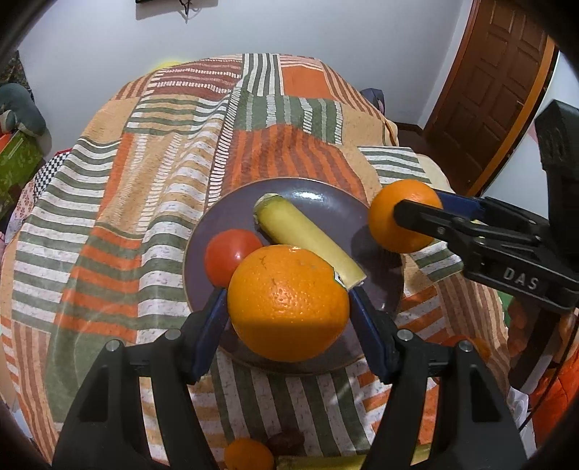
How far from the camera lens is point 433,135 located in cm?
162.5

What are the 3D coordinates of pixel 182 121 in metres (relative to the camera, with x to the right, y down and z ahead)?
(-0.181, -0.188, 0.308)

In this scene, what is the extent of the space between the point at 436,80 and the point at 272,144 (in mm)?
2113

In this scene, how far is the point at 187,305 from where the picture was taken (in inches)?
6.07

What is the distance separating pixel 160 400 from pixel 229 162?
0.867 feet

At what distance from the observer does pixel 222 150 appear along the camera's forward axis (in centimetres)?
27.1

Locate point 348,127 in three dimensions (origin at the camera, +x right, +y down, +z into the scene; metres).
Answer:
(0.111, -0.204, 0.383)

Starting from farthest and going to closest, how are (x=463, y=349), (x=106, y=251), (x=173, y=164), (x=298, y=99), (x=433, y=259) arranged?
1. (x=298, y=99)
2. (x=173, y=164)
3. (x=433, y=259)
4. (x=106, y=251)
5. (x=463, y=349)

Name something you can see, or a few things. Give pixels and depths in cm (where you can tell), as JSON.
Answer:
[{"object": "small orange", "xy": [248, 454]}, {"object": "banana", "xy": [308, 239], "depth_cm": 17.8}, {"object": "purple plate", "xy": [311, 197], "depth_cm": 23.2}]

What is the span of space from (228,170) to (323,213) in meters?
0.123

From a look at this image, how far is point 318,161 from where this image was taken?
0.284 metres

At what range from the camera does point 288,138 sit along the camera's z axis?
305 millimetres

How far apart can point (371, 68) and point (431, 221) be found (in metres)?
1.618

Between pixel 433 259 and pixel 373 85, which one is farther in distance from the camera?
pixel 373 85

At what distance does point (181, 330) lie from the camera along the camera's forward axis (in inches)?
3.05

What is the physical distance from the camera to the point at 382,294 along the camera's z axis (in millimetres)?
177

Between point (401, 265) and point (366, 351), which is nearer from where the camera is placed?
point (366, 351)

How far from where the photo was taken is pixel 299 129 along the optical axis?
0.321 meters
